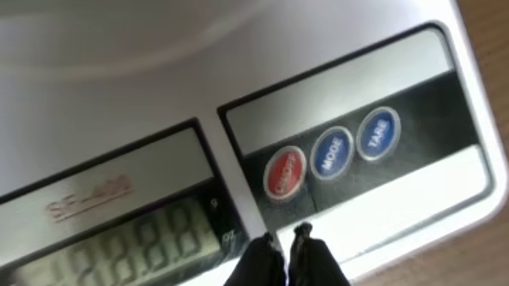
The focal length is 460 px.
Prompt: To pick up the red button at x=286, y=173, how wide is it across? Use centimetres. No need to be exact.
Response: 1

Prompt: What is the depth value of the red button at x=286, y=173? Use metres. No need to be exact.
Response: 0.13

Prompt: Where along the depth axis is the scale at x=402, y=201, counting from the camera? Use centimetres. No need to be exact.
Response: 13

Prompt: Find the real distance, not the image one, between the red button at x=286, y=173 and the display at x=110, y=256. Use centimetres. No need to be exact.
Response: 5

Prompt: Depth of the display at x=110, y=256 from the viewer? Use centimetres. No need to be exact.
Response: 12

